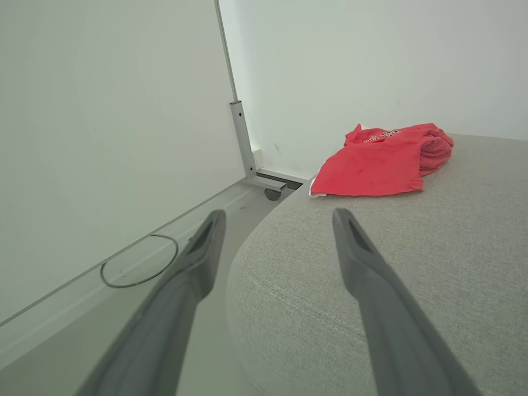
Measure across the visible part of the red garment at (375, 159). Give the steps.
Physical span: about 17.5 cm
Edges: (327, 160), (448, 159)
Apparent span = sqrt((448 - 327)^2 + (160 - 159)^2) = 121 px
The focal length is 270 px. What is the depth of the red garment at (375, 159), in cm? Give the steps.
Depth = focal length * physical span / apparent span = 270 * 17.5 / 121 = 39.0 cm
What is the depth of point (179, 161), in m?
0.877
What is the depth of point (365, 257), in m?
0.086
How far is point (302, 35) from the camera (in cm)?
78.6
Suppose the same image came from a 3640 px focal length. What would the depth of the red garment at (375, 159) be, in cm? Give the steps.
Depth = focal length * physical span / apparent span = 3640 * 17.5 / 121 = 526.4 cm
